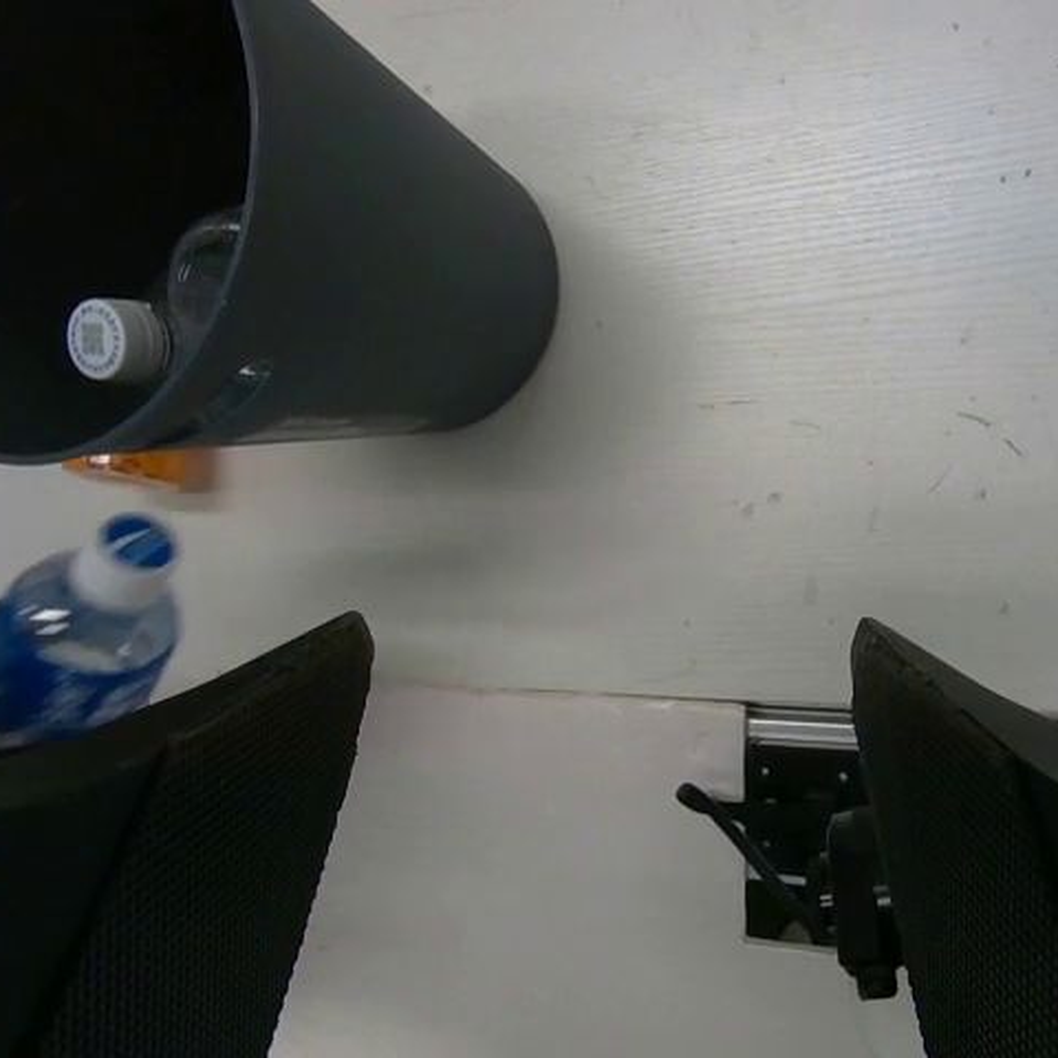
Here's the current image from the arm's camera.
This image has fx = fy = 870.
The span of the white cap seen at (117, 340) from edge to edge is 3.5 cm.
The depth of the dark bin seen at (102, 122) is 34.4 cm.
